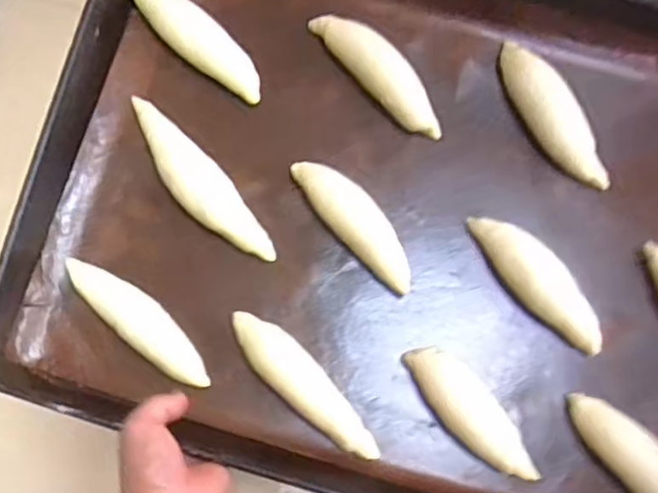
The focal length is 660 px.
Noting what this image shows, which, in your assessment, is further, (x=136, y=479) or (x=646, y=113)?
(x=646, y=113)

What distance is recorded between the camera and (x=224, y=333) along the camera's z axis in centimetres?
49.9

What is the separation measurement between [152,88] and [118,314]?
0.622ft

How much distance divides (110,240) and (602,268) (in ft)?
1.264

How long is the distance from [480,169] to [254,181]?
0.184 m

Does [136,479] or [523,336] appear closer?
[136,479]

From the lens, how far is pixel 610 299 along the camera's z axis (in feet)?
1.717

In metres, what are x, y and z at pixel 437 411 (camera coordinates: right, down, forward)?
(0.082, 0.126, 0.492)

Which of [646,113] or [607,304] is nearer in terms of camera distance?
[607,304]

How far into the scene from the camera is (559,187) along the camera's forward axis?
536 mm

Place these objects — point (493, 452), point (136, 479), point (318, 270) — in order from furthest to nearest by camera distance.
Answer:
point (318, 270)
point (493, 452)
point (136, 479)

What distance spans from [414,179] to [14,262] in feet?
1.023

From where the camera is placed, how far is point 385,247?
508 mm

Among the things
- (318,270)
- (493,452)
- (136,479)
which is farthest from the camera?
(318,270)

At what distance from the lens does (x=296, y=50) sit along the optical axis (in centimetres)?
56.0

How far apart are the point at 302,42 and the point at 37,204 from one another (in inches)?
9.67

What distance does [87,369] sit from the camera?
489 mm

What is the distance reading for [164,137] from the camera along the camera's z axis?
0.517m

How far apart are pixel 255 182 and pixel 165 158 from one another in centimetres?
7.8

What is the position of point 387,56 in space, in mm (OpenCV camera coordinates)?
(44, -144, 532)

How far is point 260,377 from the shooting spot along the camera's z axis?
48.6 cm

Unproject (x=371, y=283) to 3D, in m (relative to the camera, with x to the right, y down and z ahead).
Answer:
(0.033, 0.031, 0.520)

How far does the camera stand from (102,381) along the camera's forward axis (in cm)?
48.9
